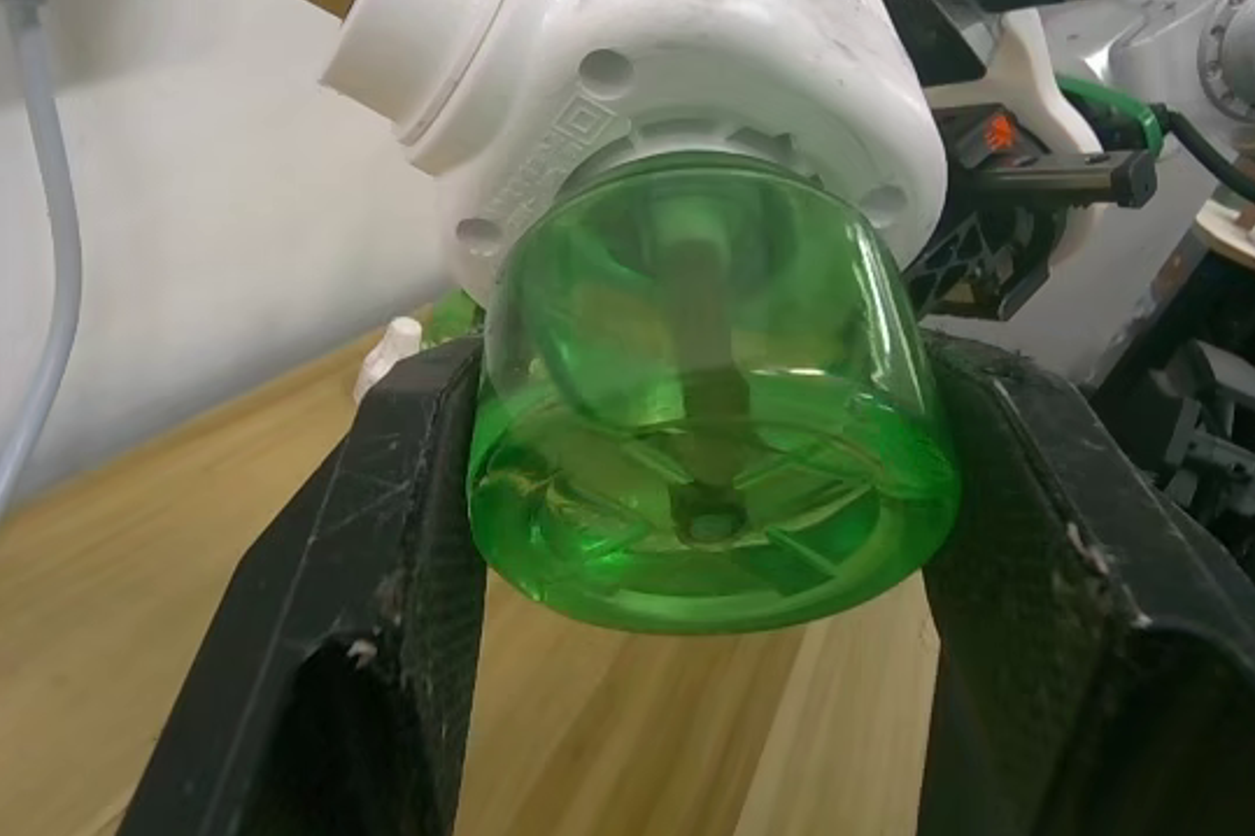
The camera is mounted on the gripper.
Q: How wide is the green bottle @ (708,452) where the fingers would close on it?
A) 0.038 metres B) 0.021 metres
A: A)
